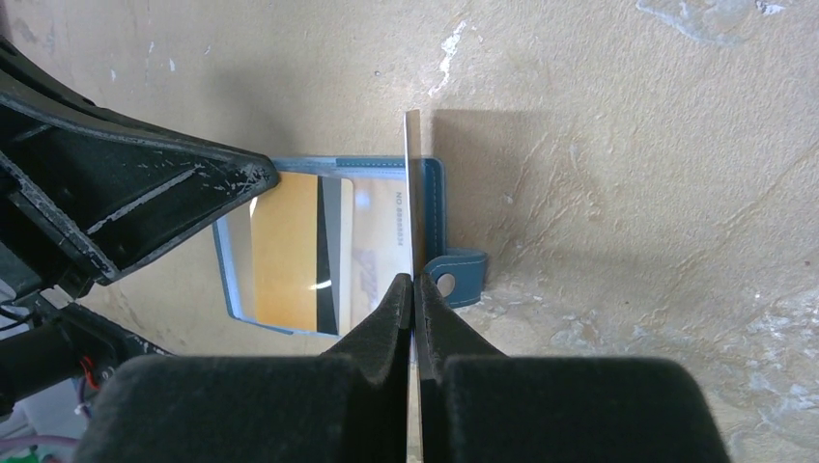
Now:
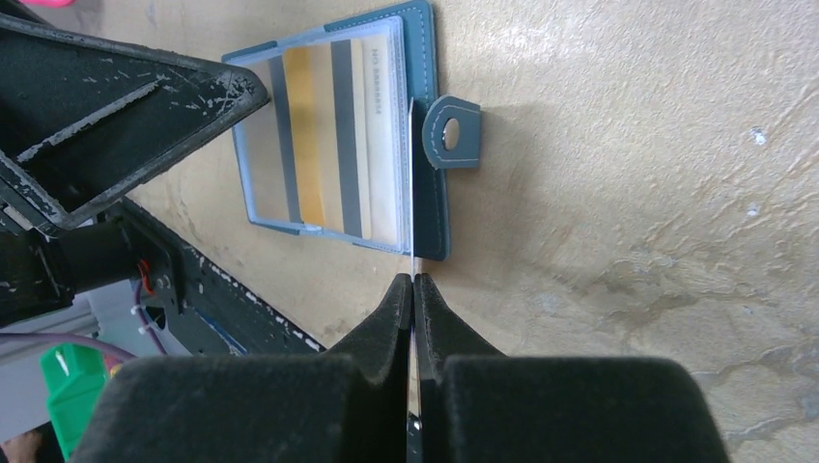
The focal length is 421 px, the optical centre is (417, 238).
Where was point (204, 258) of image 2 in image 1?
[148, 344]
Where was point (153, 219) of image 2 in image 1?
[93, 314]
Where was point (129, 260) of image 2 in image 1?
[71, 359]
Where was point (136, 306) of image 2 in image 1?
[80, 405]
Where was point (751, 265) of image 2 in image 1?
[529, 281]
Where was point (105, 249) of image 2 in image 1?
[46, 351]
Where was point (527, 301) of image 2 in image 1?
hidden
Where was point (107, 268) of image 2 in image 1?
[49, 370]
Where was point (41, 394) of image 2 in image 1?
out of view
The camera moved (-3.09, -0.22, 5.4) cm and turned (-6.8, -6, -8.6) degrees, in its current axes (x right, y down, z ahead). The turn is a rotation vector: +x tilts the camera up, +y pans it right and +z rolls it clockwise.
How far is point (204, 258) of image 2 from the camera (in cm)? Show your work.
Same point in image 1: (148, 344)
Lens distortion: small
Without the rotation = (148, 344) rotated by (6.8, 6, 8.6) degrees = (202, 253)
Parallax in y = 253 - 258 = -5 px, too small to triangulate
Estimated depth ≈ 35.2 cm
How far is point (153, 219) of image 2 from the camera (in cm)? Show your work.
Same point in image 1: (93, 314)
Lens distortion: small
Without the rotation = (93, 314) rotated by (6.8, 6, 8.6) degrees = (157, 218)
Parallax in x = 157 - 153 = 4 px, too small to triangulate
Estimated depth ≈ 40.4 cm
